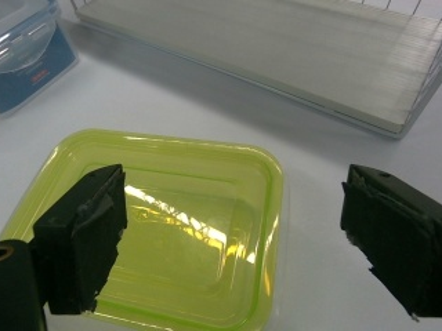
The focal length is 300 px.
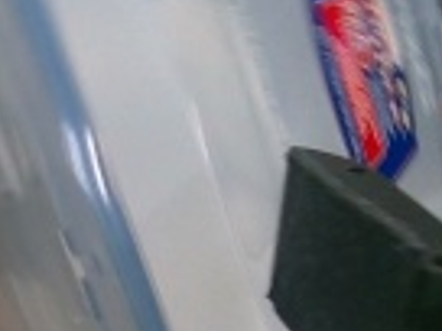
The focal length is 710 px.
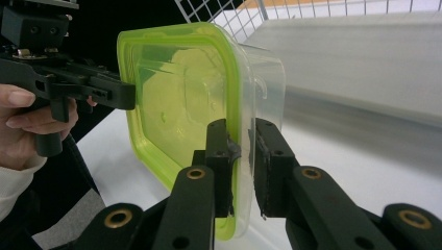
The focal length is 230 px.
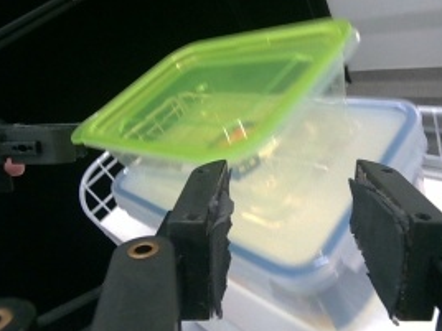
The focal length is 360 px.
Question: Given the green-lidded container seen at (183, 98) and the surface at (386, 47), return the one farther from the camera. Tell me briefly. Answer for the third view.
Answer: The surface at (386, 47) is more distant.

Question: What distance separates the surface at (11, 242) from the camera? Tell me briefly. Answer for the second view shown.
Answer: Somewhere near 10.6 cm.

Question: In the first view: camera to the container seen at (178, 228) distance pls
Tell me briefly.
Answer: It's roughly 21.1 cm from the lens.

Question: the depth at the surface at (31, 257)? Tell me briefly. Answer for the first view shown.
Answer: Close to 6.1 cm.

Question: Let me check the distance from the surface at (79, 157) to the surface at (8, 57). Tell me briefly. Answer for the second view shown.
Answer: It's about 1.8 cm.

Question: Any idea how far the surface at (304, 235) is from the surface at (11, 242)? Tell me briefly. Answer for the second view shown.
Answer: About 4.4 cm.

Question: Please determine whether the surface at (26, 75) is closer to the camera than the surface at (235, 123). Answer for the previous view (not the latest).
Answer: no

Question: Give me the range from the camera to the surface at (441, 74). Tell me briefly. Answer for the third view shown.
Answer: 21.2 cm or so.

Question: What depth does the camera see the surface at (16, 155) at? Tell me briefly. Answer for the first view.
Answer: I'd estimate 26.1 cm.

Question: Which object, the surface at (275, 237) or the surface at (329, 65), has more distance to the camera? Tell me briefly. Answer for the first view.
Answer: The surface at (329, 65) is the more distant one.

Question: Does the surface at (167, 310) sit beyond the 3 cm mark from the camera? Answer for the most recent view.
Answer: yes

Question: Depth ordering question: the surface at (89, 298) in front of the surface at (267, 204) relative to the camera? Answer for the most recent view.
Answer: yes

